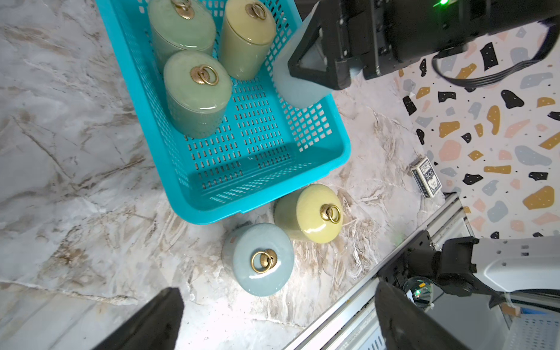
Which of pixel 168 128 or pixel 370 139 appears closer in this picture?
pixel 168 128

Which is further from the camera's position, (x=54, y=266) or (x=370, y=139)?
(x=370, y=139)

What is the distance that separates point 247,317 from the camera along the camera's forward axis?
0.984ft

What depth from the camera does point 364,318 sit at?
15.19 inches

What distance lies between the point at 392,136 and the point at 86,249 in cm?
64.2

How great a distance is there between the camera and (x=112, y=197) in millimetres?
262

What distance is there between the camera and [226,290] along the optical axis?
296 mm

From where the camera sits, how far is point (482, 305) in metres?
0.560

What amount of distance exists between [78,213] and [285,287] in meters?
0.303

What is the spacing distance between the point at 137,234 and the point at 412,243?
1.834 ft

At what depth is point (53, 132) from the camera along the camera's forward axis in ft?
0.824

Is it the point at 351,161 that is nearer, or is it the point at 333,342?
the point at 333,342

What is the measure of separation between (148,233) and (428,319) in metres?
0.306

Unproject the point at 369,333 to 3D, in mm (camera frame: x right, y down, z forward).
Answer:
(173, 288, 383)

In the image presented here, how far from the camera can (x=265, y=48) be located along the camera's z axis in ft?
1.033

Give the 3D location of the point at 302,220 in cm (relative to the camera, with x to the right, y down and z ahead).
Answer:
(3.1, 6.0, 27.6)

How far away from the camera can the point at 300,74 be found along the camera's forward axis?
214 millimetres

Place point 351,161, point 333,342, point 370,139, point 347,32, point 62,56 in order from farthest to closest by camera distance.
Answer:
1. point 370,139
2. point 351,161
3. point 333,342
4. point 62,56
5. point 347,32

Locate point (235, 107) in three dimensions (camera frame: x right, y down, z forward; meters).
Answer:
(-0.079, -0.110, 0.358)

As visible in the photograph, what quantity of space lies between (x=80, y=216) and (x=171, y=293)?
25.3 cm

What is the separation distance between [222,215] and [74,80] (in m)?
0.273

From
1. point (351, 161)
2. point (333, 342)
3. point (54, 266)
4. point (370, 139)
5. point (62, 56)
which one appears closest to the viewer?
point (54, 266)

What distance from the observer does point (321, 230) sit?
279 millimetres
